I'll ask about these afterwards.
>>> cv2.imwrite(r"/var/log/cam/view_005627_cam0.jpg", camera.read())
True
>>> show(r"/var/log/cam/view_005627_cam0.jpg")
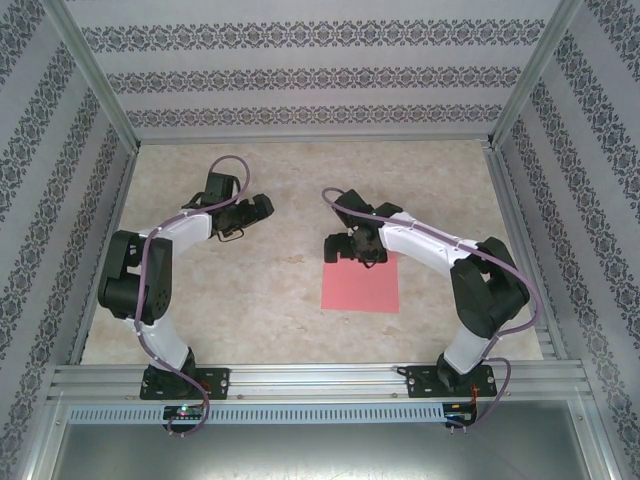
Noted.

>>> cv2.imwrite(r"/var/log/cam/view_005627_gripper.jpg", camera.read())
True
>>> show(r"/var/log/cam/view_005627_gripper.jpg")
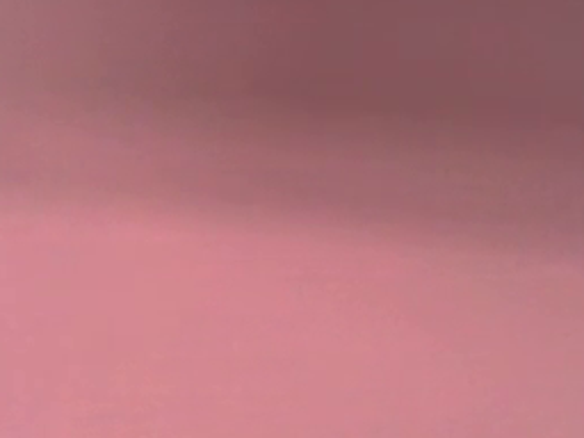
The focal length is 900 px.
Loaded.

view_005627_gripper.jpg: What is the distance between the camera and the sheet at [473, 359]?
It's 0.145m away.
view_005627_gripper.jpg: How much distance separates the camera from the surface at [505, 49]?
I'd estimate 0.136m.
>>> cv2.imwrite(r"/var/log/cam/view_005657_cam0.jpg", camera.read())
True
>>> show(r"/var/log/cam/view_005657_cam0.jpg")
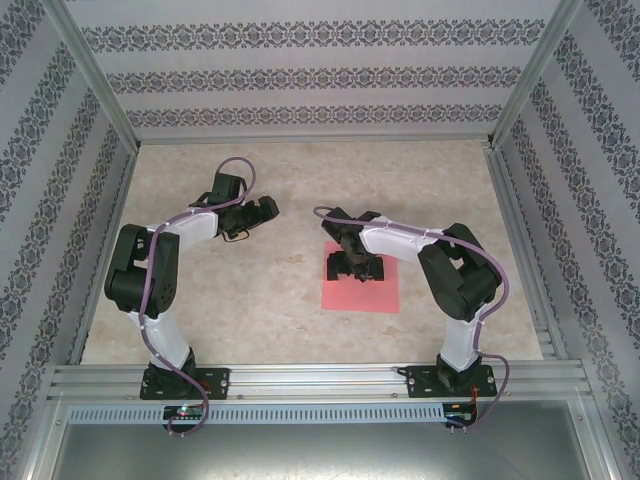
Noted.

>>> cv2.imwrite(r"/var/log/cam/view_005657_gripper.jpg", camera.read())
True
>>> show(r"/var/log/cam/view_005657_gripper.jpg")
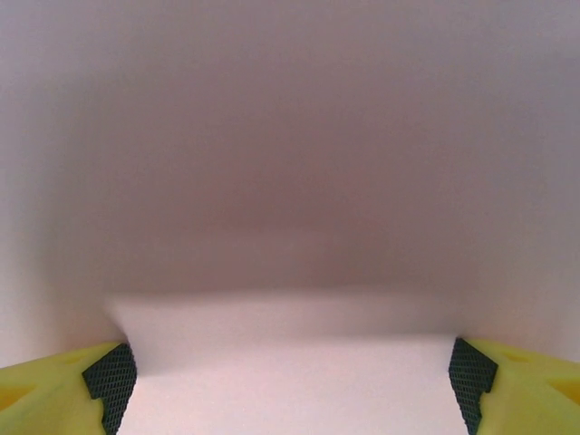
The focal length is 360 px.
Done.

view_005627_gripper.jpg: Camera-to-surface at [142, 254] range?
Depth: 0.149m.
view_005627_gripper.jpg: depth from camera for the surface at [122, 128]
The depth is 0.146m.
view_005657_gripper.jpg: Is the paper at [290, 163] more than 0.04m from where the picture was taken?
yes
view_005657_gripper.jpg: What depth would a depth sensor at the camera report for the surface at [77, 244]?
Looks like 0.079m.
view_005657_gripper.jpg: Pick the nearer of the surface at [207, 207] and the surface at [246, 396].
It looks like the surface at [207, 207] is nearer.
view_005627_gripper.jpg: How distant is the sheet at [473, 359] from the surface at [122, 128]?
Straight line: 0.068m.
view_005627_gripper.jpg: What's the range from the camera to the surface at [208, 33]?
That's 0.141m.
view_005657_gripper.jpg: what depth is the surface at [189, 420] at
Its depth is about 0.103m.
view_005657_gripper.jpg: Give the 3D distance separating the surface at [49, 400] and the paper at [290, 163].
My estimate is 0.063m.
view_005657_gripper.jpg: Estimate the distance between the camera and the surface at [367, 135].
Roughly 0.070m.
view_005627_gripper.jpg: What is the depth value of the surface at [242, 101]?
The surface at [242, 101] sits about 0.143m away.
